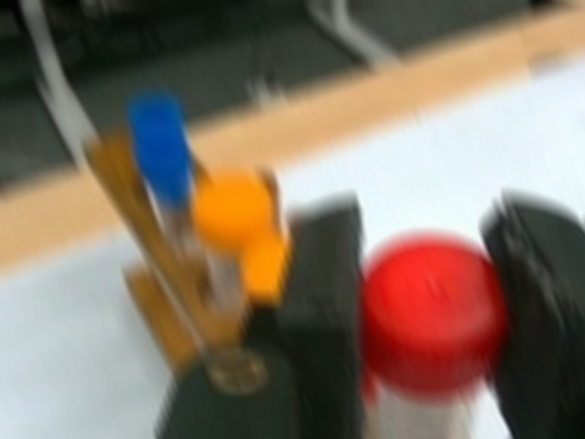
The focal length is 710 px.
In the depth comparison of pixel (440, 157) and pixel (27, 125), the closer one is pixel (440, 157).
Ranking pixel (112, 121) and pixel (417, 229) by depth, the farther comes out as pixel (112, 121).
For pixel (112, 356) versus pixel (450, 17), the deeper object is pixel (450, 17).
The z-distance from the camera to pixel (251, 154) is 46.4 cm.
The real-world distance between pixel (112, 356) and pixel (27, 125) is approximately 148.7 cm.
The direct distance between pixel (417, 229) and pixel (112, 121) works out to 139.5 cm.
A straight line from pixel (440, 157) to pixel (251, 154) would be 12.4 cm long.
